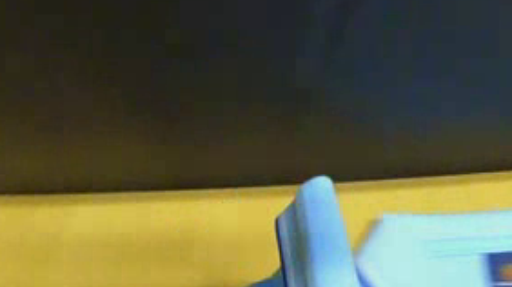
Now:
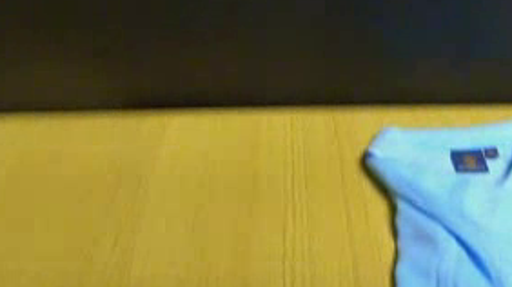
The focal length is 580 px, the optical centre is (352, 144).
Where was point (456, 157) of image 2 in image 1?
[493, 265]
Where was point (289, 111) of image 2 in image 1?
[241, 190]
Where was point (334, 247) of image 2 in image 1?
out of view
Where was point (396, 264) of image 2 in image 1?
out of view
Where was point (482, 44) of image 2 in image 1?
out of view
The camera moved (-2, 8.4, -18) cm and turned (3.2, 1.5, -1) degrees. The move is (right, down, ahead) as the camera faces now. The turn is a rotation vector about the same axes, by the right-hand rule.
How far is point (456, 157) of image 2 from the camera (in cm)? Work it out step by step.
Same point in image 1: (493, 265)
Lens distortion: too large to triangulate
Depth ≈ 48.0 cm
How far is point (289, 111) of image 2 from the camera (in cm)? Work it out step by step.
Same point in image 1: (241, 190)
Lens distortion: too large to triangulate
Depth ≈ 52.2 cm
